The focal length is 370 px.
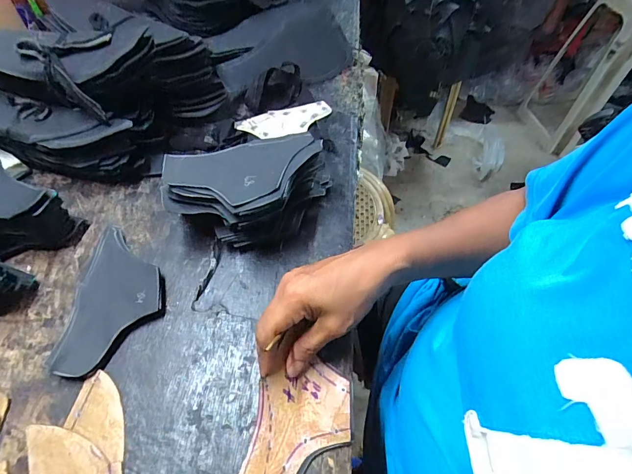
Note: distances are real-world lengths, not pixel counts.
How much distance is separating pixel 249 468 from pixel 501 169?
5.015ft

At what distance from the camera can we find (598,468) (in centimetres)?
17.1

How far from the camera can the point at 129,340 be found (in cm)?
34.2

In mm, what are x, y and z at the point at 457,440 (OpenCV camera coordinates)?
(95, 137, 246)

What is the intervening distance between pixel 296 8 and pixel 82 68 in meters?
0.402

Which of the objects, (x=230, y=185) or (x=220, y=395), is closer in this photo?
(x=220, y=395)

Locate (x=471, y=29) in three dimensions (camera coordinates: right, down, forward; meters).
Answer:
(0.495, -0.661, 1.169)

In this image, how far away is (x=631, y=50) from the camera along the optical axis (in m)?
1.188

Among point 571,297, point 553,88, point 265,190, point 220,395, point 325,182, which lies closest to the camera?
point 571,297

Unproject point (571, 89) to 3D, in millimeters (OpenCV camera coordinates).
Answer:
(1132, -653, 1624)

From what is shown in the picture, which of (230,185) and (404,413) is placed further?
(230,185)

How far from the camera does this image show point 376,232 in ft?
2.620

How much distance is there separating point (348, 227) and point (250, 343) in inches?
6.41

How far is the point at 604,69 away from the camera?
1.258 meters

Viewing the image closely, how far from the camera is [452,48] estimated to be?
1183mm

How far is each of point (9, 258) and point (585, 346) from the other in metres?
0.519

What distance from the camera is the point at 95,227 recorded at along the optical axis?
42.1 centimetres

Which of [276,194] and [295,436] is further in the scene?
[276,194]

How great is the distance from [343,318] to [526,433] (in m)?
0.136

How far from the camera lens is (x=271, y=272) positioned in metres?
0.383

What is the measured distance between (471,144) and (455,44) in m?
0.499

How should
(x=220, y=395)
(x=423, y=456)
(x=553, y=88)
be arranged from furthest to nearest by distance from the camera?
(x=553, y=88) → (x=220, y=395) → (x=423, y=456)

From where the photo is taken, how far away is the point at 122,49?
1.260 ft
